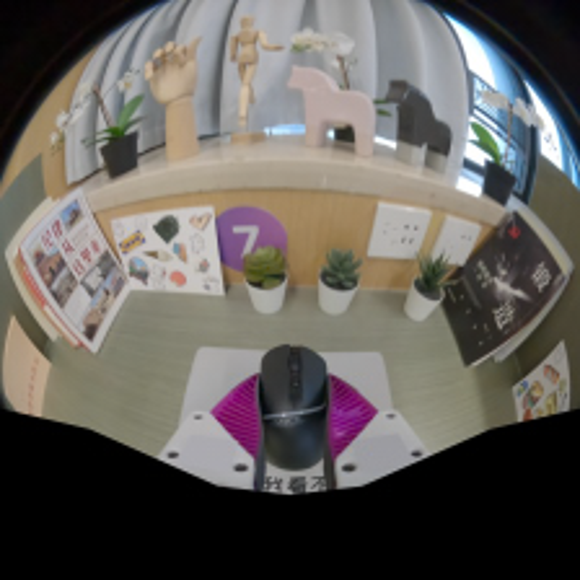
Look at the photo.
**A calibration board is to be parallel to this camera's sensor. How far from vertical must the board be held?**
46°

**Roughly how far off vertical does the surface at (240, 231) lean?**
2°

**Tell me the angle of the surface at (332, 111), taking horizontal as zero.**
88°

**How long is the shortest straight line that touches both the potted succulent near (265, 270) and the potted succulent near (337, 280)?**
0.045 meters

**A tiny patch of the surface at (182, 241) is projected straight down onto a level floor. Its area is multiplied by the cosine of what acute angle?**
80°

